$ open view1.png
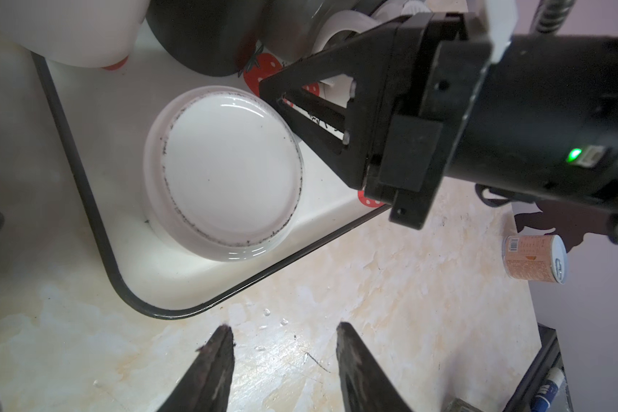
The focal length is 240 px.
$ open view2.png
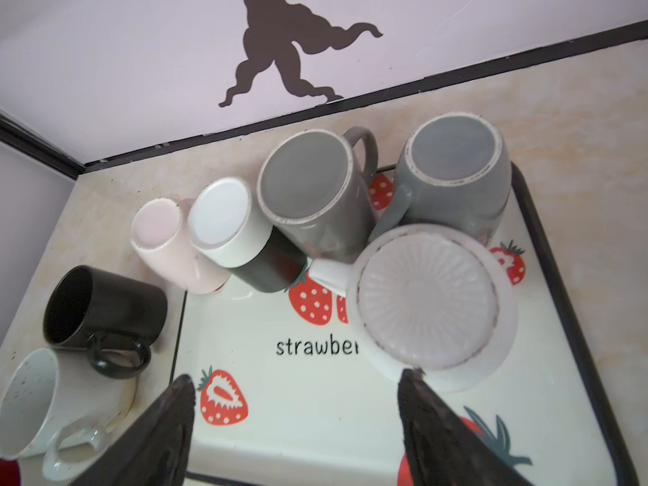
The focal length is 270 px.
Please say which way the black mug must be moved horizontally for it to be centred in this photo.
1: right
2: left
1
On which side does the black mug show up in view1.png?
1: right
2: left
2
